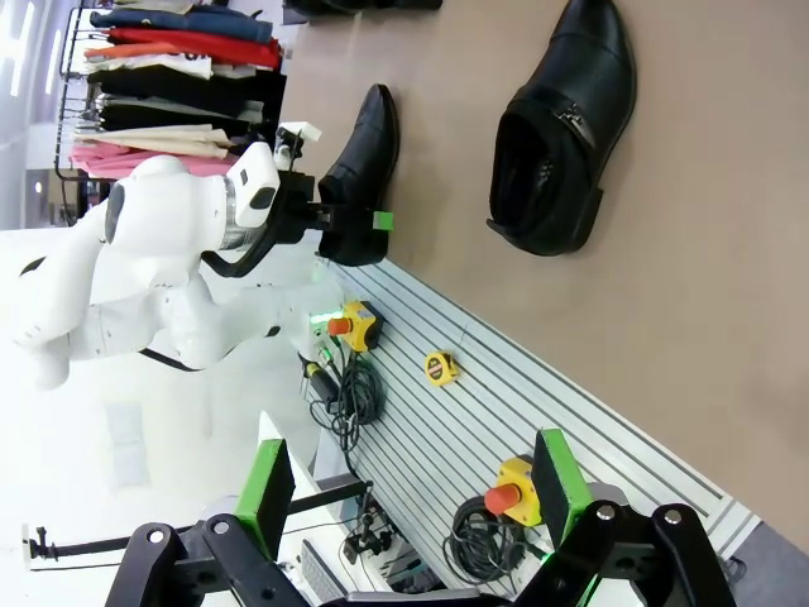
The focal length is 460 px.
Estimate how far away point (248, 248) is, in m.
0.536
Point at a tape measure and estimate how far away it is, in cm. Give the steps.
Pixel: (439, 366)
Edge pixels: (434, 353), (447, 383)
Span in the image = √((447 - 434)² + (383 - 353)²) = 33 px
True span ≈ 5.8 cm
Depth = focal length · true span / span in the image = 460 · 5.8 / 33 = 80.8 cm
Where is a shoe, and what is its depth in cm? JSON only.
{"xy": [563, 123], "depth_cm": 33.8}
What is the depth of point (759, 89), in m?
0.257
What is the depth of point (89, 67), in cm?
126.2
